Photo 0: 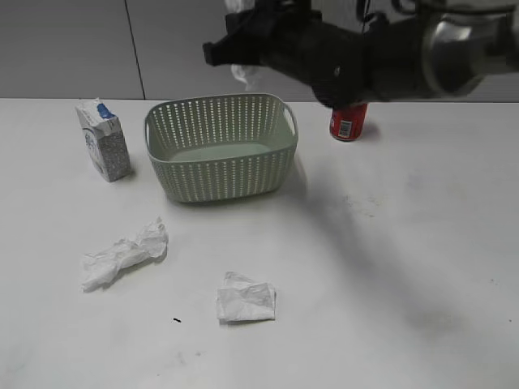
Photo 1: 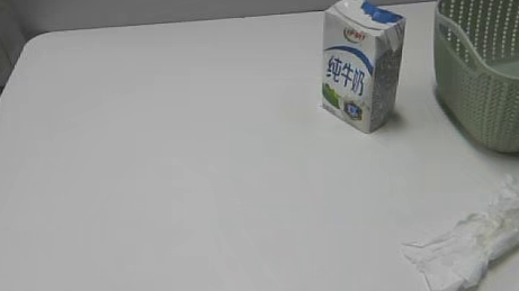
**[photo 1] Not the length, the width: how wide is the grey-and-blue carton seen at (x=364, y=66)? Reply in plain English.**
The grey-and-blue carton seen at (x=364, y=66) is approximately 2.6in in width.

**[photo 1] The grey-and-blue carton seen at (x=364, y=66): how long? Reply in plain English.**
The real-world length of the grey-and-blue carton seen at (x=364, y=66) comes to approximately 4.2in.

